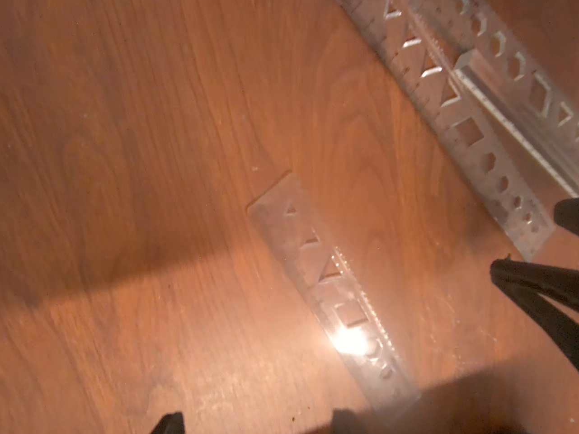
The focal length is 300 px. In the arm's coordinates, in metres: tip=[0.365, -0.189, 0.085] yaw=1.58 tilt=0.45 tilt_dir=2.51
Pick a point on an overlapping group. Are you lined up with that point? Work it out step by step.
Overlapping group: at (482, 107)
Where the gripper would land: (226, 332)
Offset right in the image ~ 0.157 m
Offset up in the image ~ 0.118 m
Image right, in the arm's axes = (cos(yaw), sin(yaw)) = (cos(1.58), sin(1.58)) = (-0.009, 1.000)
Image up, in the arm's axes = (-sin(yaw), cos(yaw)) = (-1.000, -0.009)
Move = offset right * image right + offset up * image up = 0.157 * (-0.009, 1.000) + 0.118 * (-1.000, -0.009) = (-0.119, 0.156) m
Goal = tip + move = (0.365, -0.189) + (-0.119, 0.156) = (0.246, -0.033) m
Length of the move = sqrt((-0.119)**2 + 0.156**2) = 0.196 m
Lined up (within 0.02 m)? 0.196 >= 0.02, so no
